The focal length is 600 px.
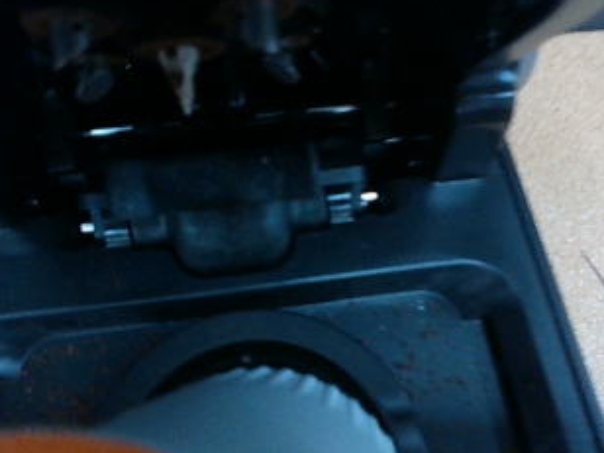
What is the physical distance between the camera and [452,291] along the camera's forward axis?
0.390 ft

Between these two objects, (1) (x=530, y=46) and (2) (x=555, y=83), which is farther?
(2) (x=555, y=83)

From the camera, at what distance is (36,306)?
4.32 inches

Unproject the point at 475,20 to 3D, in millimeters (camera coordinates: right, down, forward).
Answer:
(25, -30, 87)

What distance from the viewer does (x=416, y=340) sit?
11.7 centimetres

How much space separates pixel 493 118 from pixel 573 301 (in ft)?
1.077

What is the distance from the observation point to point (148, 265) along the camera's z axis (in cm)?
11.3

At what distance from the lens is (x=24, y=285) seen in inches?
4.38

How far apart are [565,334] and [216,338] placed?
0.063 meters

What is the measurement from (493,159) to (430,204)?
0.015 metres

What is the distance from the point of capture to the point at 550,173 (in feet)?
1.433

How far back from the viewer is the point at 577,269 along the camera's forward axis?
404 millimetres

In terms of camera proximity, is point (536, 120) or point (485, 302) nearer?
point (485, 302)

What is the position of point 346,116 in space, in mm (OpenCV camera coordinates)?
(10, -24, 130)

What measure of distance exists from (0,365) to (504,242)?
0.315ft

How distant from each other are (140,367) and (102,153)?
0.048 metres

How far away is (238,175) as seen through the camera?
0.290 feet

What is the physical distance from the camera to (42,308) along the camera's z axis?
11.0 cm

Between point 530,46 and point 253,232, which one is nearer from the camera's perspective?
point 530,46

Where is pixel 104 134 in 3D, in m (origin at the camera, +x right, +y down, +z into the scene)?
(-0.041, -0.019, 0.127)

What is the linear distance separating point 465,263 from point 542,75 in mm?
415

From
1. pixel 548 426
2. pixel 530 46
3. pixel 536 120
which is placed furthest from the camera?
pixel 536 120

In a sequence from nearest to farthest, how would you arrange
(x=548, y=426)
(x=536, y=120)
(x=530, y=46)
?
(x=530, y=46)
(x=548, y=426)
(x=536, y=120)
